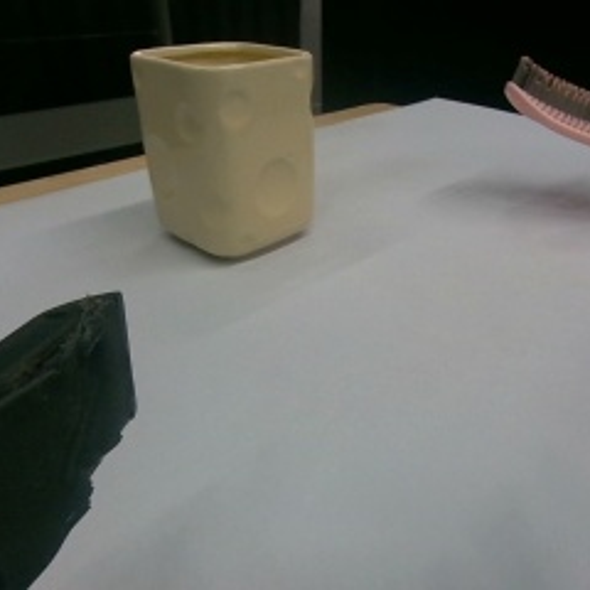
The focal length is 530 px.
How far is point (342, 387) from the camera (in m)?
0.23
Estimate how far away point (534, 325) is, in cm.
27.2
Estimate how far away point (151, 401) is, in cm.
21.6
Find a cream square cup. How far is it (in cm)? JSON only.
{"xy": [222, 92], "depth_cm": 26.3}
